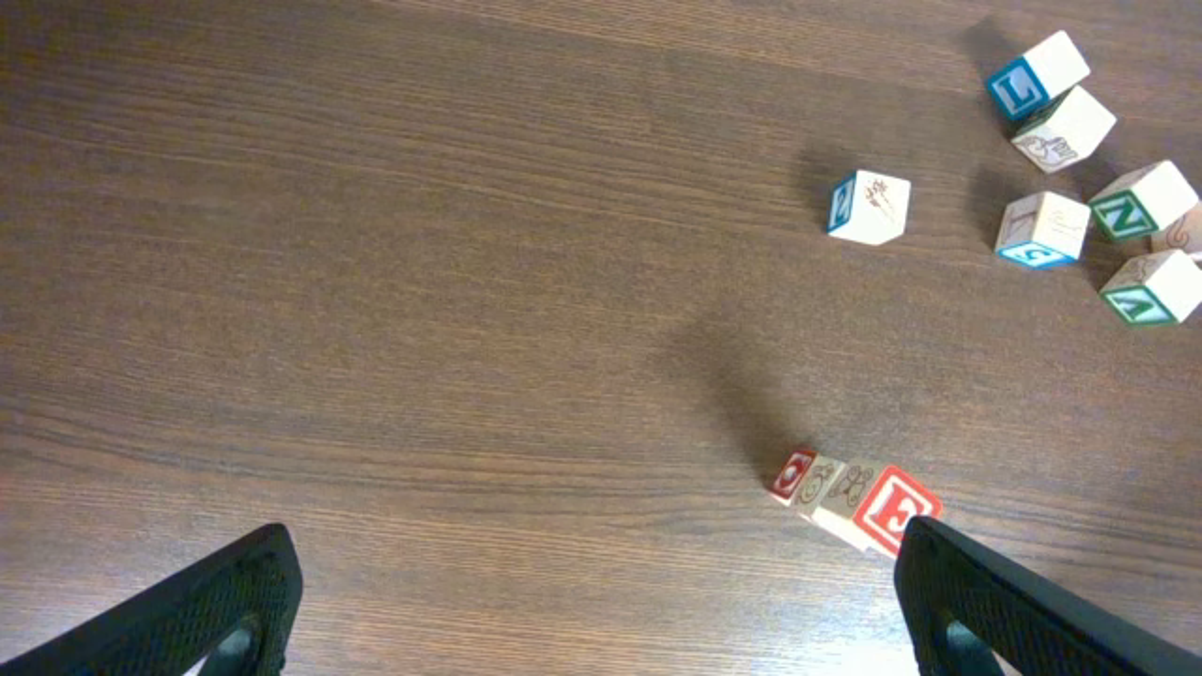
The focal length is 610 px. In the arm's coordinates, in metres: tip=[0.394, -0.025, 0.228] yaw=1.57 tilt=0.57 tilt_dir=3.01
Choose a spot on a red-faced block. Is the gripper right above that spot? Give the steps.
Red-faced block: pixel (785, 485)
Going straight down, the gripper lands at: (563, 452)
Error right in the image ~ 0.118 m
Error up in the image ~ -0.016 m
Image right, in the arm's axes = (cos(yaw), sin(yaw)) = (cos(1.57), sin(1.57)) = (0.001, 1.000)
Image up, in the arm's axes = (-sin(yaw), cos(yaw)) = (-1.000, 0.001)
Move = error right * image right + error up * image up = 0.118 * (0.001, 1.000) + (-0.016) * (-1.000, 0.001) = (0.016, 0.118) m
Target = tip + move = (0.394, -0.025) + (0.016, 0.118) = (0.410, 0.093) m
Length of the move = sqrt(0.016**2 + 0.118**2) = 0.119 m
Lined up (within 0.02 m)? 0.119 >= 0.02, so no
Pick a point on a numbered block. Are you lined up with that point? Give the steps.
Numbered block: pixel (1048, 68)
Going straight down, the gripper lands at: (563, 452)
Error right in the image ~ 0.270 m
Error up in the image ~ 0.216 m
Image right, in the arm's axes = (cos(yaw), sin(yaw)) = (cos(1.57), sin(1.57)) = (0.001, 1.000)
Image up, in the arm's axes = (-sin(yaw), cos(yaw)) = (-1.000, 0.001)
Move = error right * image right + error up * image up = 0.270 * (0.001, 1.000) + 0.216 * (-1.000, 0.001) = (-0.216, 0.270) m
Target = tip + move = (0.394, -0.025) + (-0.216, 0.270) = (0.178, 0.245) m
Length of the move = sqrt((-0.216)**2 + 0.270**2) = 0.346 m
Lined up (within 0.02 m)? 0.346 >= 0.02, so no
